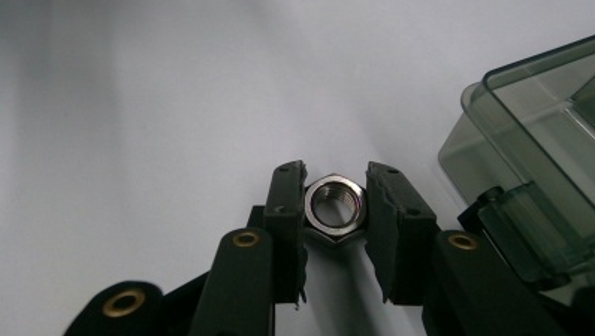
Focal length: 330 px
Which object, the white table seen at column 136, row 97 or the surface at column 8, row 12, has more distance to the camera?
the surface at column 8, row 12
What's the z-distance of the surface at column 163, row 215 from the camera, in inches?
4.6 in
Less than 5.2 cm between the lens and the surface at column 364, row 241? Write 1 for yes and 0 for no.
0
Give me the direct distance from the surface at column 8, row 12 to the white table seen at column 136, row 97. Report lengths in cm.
10.5 cm
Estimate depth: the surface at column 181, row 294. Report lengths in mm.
64 mm
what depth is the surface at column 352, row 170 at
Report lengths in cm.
12.2 cm
